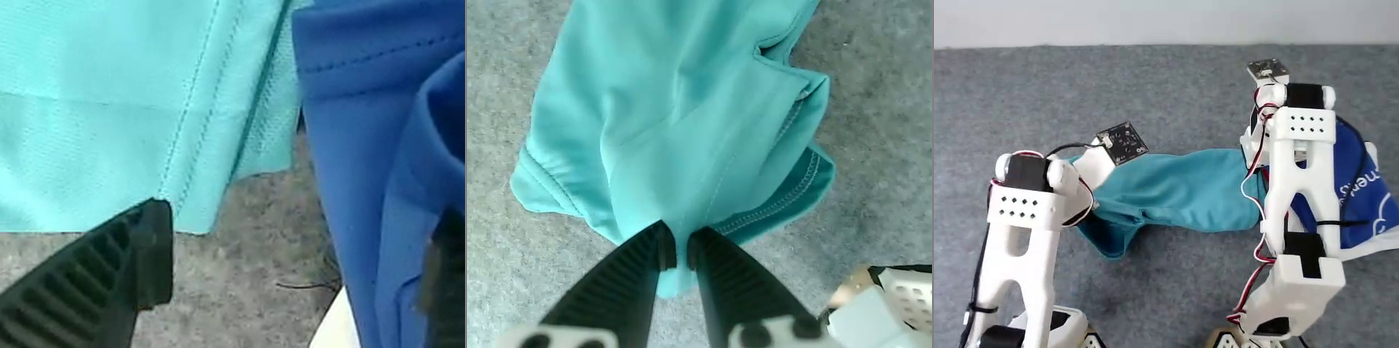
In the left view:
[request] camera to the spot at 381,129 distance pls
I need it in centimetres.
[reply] Around 13.5 centimetres.
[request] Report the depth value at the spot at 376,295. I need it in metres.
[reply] It's roughly 0.142 metres from the lens.
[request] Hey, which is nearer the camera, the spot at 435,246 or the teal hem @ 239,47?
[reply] Going with the spot at 435,246.
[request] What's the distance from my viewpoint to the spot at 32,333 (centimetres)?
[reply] It's roughly 9.3 centimetres from the lens.
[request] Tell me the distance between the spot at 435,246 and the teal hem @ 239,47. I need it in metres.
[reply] approx 0.108 metres
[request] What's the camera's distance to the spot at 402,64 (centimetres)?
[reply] Roughly 13.0 centimetres from the viewpoint.
